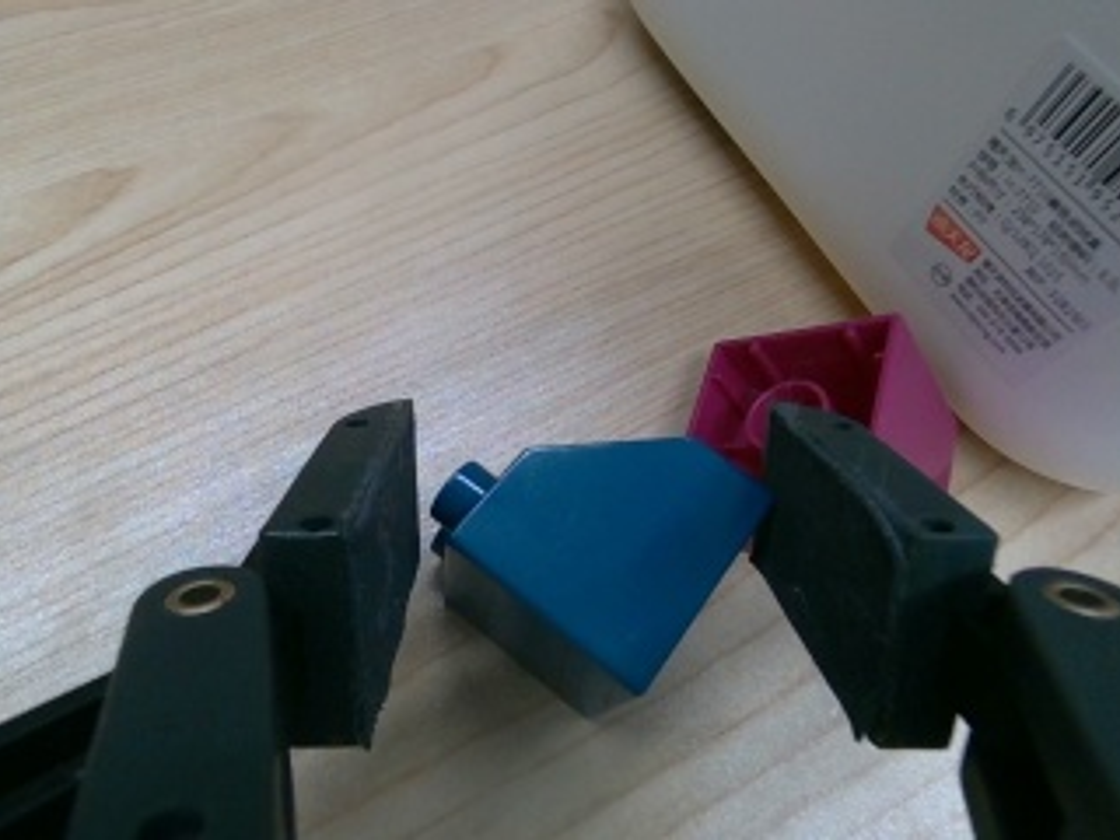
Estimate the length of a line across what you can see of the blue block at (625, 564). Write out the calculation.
Actual span ≈ 2.6 cm
Opposite edges: (504, 473), (694, 616)
Span in the image = √((694 - 504)² + (616 - 473)²) = 238 px
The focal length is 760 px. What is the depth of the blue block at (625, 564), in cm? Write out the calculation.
Depth = focal length · actual span / span in the image = 760 · 2.6 / 238 = 8.3 cm
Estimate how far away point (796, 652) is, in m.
0.120
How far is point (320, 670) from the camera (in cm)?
7.2
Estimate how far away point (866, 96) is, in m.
0.117
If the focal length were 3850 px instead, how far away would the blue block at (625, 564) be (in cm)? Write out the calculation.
Depth = focal length · actual span / span in the image = 3850 · 2.6 / 238 = 42.1 cm
